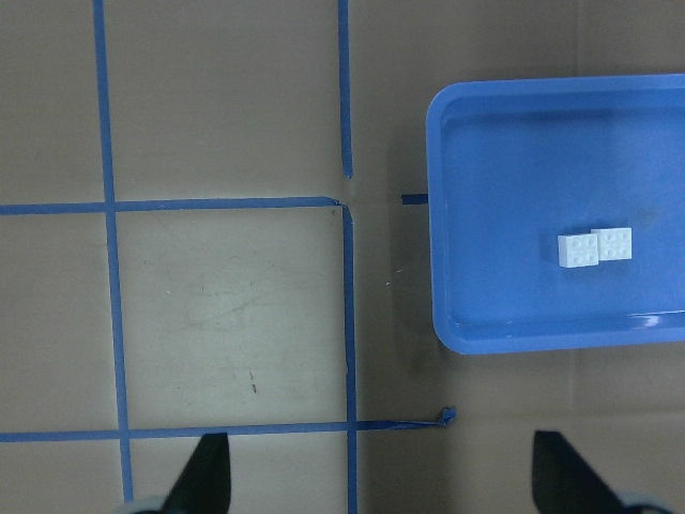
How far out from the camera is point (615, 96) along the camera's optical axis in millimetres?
491

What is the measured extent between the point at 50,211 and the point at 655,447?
690 millimetres

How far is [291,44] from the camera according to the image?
49.5cm

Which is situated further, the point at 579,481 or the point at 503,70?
the point at 503,70

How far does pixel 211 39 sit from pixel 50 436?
44.3 centimetres

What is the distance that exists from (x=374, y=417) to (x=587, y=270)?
274mm

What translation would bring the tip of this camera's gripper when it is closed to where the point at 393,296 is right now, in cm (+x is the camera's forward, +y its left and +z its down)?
(36.0, -3.8, -1.9)

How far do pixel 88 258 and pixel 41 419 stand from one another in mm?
178

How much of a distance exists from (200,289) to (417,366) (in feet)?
0.793

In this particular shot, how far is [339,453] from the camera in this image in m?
0.533

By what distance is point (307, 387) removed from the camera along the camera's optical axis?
0.526 metres

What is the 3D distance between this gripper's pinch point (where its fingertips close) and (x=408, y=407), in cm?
38.9

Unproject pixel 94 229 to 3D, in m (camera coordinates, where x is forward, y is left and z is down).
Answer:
(0.504, 0.254, -0.030)

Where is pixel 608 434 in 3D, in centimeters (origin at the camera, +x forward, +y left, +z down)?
(54.1, -28.8, 19.1)

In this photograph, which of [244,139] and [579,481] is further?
[244,139]

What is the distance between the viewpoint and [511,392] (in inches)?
21.01

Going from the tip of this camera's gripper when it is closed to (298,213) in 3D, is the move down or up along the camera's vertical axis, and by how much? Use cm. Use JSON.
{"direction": "up", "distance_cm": 10.4}

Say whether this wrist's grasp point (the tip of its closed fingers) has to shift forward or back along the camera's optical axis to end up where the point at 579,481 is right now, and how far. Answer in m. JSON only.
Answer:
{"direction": "back", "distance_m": 0.043}

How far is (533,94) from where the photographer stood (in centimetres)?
47.5

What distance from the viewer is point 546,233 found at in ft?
1.701

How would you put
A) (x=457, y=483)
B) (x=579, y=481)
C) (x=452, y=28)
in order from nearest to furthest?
(x=579, y=481) < (x=452, y=28) < (x=457, y=483)

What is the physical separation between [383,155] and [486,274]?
0.164 meters

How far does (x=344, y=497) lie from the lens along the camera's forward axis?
53.8cm

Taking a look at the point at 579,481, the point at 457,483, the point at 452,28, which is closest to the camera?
the point at 579,481

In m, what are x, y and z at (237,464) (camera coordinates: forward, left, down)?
(0.530, 0.116, 0.219)

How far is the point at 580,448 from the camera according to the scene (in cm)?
54.2

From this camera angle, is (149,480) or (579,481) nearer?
(579,481)
